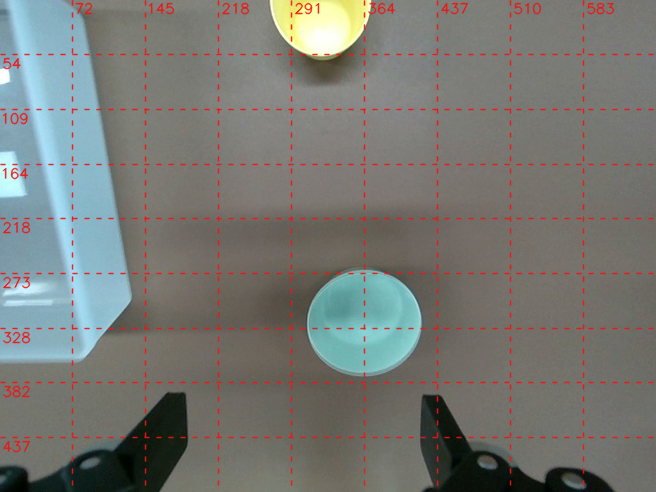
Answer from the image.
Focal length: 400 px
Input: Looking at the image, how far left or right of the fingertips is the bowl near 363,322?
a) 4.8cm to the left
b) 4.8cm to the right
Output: b
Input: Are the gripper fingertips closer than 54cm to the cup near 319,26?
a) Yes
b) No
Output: a
